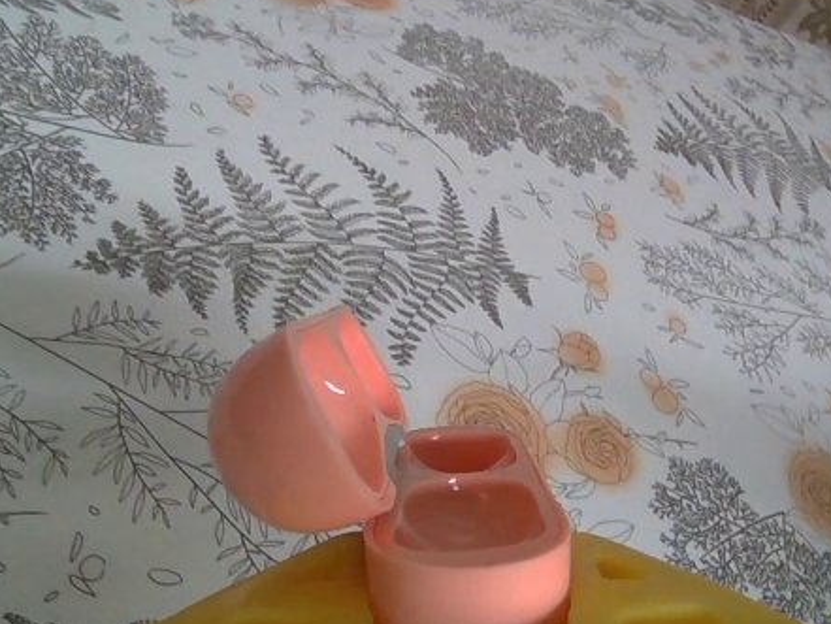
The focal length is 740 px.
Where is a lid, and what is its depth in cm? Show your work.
Location: (308, 417)
Opposite edges: (263, 342), (353, 522)
Size in pixels = √((353 - 263)² + (522 - 342)²) = 201 px
Physical size ≈ 2.0 cm
Distance = focal length · physical size / size in pixels = 740 · 2.0 / 201 = 7.4 cm
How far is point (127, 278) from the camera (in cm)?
22.1
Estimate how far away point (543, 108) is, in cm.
37.0
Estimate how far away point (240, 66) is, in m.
0.296
